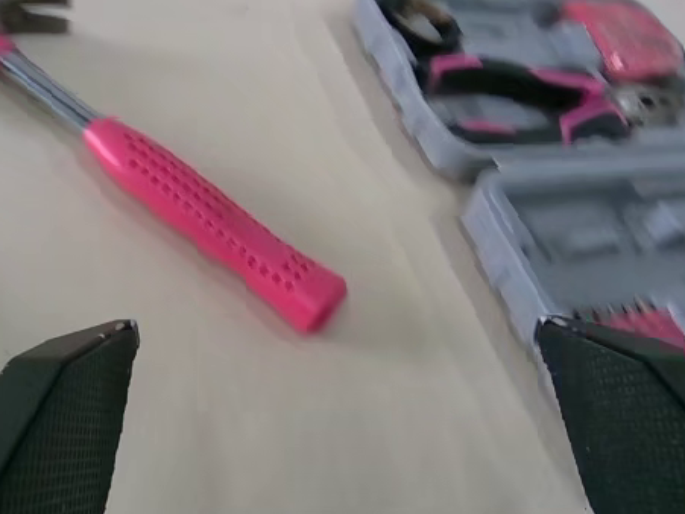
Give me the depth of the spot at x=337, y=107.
26.2 cm.
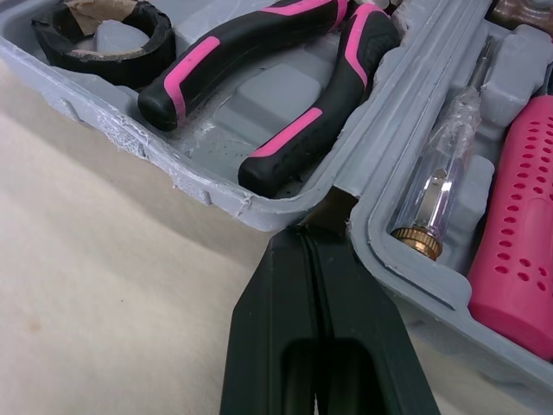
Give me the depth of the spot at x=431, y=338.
8.5 cm.
